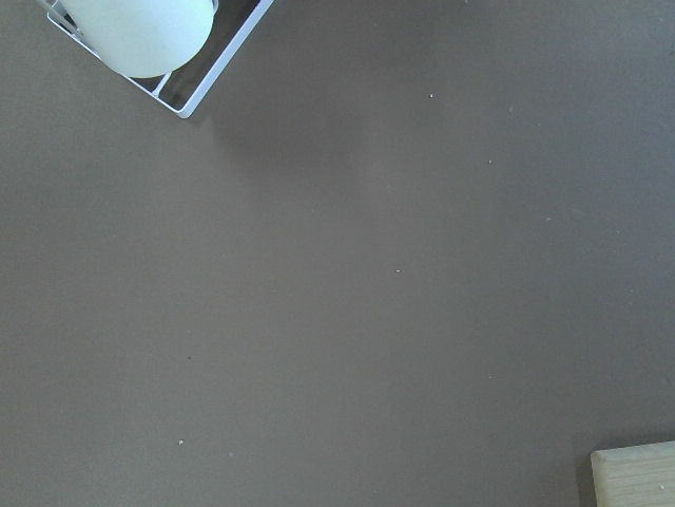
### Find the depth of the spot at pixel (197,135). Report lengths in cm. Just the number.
37.0

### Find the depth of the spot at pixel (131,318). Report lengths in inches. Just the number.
14.4

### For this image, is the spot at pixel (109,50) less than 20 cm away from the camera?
no

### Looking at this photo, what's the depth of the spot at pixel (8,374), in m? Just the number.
0.365

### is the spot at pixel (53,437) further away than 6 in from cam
yes

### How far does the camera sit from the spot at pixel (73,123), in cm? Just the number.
37.4

